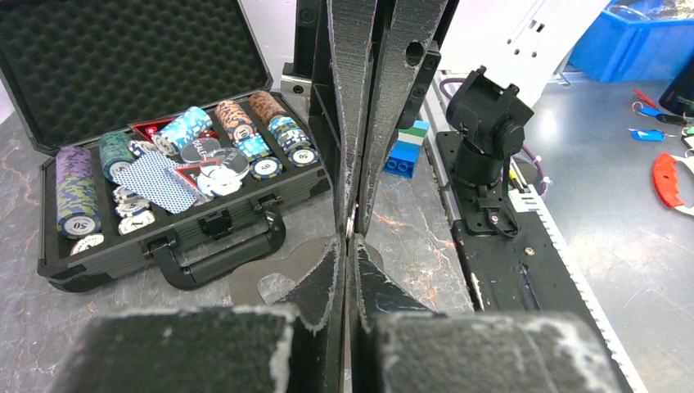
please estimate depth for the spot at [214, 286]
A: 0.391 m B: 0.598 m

A

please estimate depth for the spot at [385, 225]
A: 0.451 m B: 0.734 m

A

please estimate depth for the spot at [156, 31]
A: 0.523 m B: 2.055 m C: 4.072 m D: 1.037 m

A

